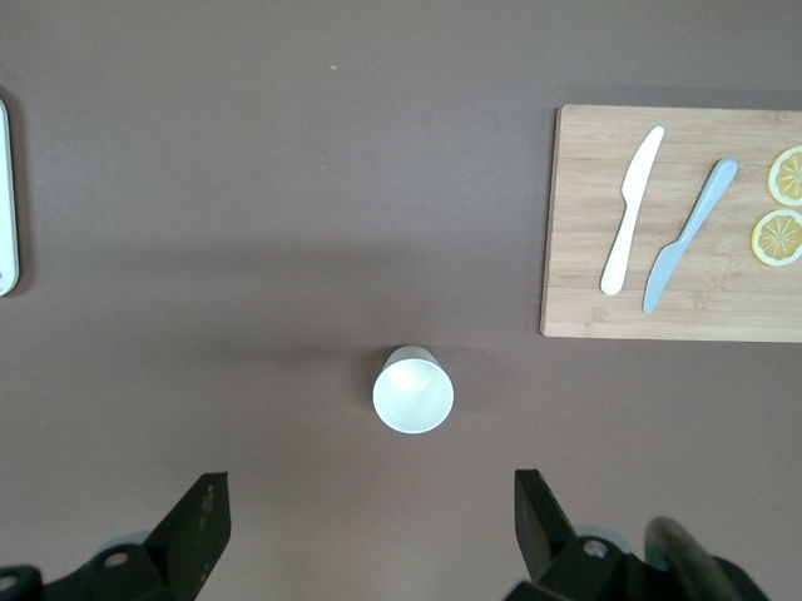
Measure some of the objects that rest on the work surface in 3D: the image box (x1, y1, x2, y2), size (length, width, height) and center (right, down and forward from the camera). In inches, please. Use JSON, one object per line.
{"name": "white cup", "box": [373, 346, 454, 434], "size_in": [3.3, 2.9, 2.7], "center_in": [0.6, 3.4, 20.1]}

